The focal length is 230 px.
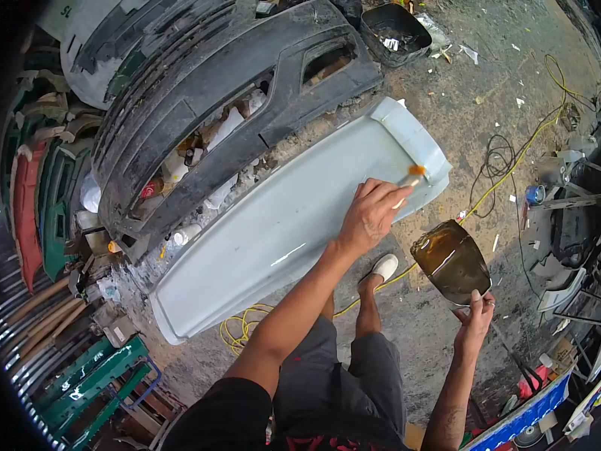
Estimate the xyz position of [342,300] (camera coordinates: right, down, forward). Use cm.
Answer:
(23.4, 42.9, 125.4)

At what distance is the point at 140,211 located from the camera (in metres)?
1.147

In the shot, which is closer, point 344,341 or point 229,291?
point 229,291

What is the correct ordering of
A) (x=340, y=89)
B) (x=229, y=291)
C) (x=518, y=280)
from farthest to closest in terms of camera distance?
(x=518, y=280) > (x=340, y=89) > (x=229, y=291)

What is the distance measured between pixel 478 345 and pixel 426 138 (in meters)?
0.419

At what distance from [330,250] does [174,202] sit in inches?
28.99

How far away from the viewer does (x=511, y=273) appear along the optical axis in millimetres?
1006

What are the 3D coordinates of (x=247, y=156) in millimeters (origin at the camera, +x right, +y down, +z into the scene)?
(-195, -245, 794)

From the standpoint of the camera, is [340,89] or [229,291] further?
[340,89]

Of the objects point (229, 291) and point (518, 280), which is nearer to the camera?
point (229, 291)

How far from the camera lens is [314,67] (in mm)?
1041

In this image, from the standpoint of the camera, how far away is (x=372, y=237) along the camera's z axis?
1.172ft

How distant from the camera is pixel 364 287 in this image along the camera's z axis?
108.0cm

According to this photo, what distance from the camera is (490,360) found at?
1145 millimetres

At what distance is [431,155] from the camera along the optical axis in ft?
1.284

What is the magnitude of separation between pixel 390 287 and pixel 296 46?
1241mm

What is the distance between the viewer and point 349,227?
377mm

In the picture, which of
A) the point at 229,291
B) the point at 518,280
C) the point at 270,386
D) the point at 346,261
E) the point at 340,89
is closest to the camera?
the point at 270,386

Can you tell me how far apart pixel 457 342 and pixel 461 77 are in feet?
4.355

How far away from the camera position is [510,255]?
39.01 inches

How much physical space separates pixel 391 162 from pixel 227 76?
0.608m

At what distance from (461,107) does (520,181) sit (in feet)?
1.941

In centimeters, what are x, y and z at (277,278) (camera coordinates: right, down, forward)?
(-6.3, 14.3, 60.7)
